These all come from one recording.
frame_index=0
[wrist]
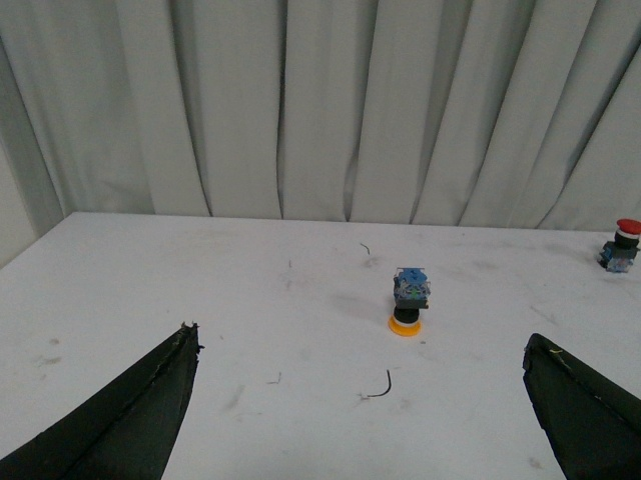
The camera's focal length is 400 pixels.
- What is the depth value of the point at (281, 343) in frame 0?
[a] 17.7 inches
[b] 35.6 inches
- a
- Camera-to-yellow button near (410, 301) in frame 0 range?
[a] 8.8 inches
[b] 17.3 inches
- b
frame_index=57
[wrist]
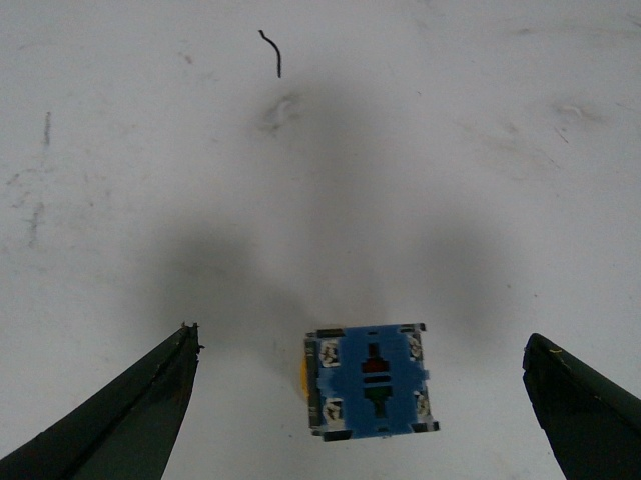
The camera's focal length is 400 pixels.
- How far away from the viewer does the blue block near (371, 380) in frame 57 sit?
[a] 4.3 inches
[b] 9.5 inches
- a
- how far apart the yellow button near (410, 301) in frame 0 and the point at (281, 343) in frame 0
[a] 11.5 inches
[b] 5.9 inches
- b
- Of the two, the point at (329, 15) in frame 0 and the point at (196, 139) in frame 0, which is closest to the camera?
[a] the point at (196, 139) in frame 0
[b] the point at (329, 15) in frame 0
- b
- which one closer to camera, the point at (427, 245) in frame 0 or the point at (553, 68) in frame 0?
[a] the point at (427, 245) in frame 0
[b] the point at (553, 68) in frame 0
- b
